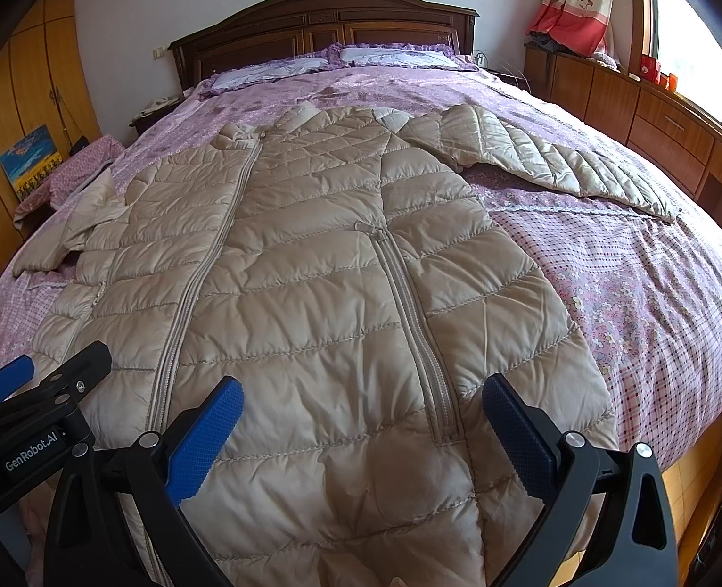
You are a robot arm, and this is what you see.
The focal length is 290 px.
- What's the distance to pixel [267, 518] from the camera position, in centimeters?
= 8.3
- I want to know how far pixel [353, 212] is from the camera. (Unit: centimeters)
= 20.9
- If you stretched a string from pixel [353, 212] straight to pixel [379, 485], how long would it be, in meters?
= 0.176
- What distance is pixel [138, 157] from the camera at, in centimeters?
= 58.4
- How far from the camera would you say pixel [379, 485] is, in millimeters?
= 95
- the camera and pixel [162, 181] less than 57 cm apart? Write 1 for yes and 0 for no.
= 1
